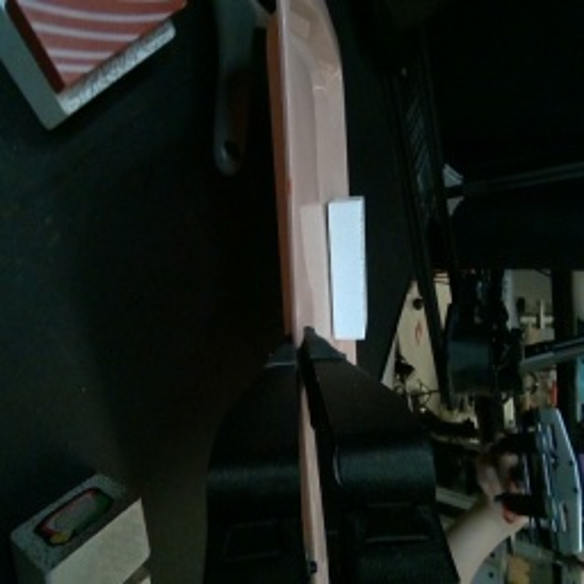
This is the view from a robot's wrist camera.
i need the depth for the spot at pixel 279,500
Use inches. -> It's 2.7 inches away.
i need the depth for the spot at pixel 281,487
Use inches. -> It's 2.7 inches away.
